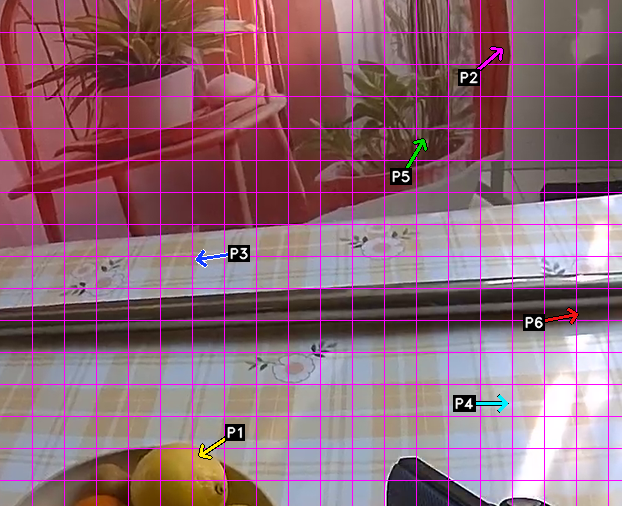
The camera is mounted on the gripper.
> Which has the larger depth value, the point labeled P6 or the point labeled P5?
point labeled P5
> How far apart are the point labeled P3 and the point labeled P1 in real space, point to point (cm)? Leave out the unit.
28.4
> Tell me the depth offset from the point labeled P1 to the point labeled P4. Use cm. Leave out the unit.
7.1
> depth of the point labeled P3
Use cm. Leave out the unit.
59.6
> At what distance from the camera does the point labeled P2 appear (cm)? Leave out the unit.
113.5
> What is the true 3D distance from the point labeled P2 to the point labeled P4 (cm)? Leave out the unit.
91.1
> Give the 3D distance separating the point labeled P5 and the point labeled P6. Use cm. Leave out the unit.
73.9
